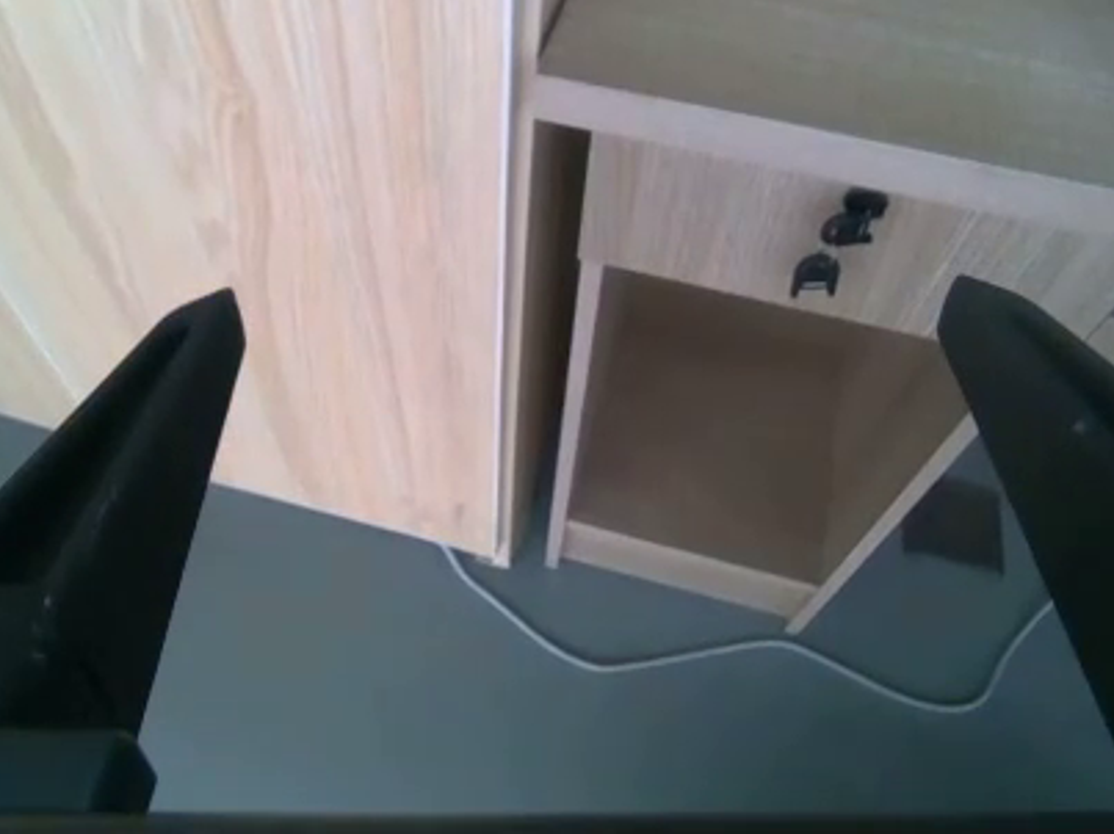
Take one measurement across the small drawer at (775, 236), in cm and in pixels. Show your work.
Real span ≈ 29.3 cm
Opposite edges: (587, 195), (1106, 308)
Apparent span = √((1106 - 587)² + (308 - 195)²) = 531 px
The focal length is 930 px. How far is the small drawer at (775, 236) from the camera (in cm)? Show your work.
Distance from the camera = focal length · real span / apparent span = 930 · 29.3 / 531 = 51.3 cm
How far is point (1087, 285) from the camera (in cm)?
49.5
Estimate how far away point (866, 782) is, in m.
0.97
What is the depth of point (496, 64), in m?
0.47
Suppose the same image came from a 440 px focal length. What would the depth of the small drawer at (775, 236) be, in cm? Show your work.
Distance from the camera = focal length · real span / apparent span = 440 · 29.3 / 531 = 24.3 cm
